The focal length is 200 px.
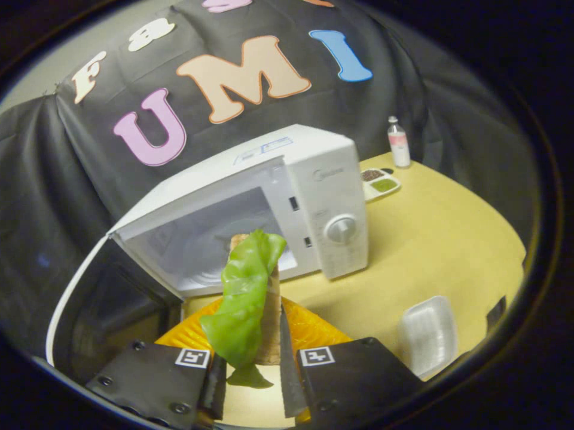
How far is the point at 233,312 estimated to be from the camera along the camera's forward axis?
8.3 centimetres

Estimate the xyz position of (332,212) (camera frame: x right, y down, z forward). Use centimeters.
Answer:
(5.8, -0.3, 23.9)

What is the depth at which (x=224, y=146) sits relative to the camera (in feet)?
1.877

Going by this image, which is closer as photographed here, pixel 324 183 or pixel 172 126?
pixel 324 183

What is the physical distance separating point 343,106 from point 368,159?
0.248 metres

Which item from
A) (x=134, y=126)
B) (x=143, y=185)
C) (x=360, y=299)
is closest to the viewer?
(x=360, y=299)

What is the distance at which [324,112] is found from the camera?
551mm

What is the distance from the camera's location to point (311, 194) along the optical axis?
22.1cm

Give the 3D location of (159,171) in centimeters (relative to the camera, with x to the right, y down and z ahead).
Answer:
(-44.0, -18.1, 55.2)

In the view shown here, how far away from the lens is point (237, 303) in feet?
0.294

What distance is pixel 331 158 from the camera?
7.77 inches

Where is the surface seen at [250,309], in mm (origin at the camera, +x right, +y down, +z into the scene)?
(-17, 55, 86)

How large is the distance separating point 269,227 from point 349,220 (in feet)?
0.754

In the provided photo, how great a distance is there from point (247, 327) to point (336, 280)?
0.285 meters

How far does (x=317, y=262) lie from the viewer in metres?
0.332

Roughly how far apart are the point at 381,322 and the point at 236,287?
265 millimetres

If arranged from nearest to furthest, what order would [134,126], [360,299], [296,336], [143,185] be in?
[296,336] < [360,299] < [134,126] < [143,185]

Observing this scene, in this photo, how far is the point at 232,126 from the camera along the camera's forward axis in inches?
21.22

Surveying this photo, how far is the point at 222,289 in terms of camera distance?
352 mm

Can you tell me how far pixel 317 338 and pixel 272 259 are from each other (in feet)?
0.213

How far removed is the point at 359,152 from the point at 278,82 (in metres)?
0.398

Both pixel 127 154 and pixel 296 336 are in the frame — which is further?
pixel 127 154
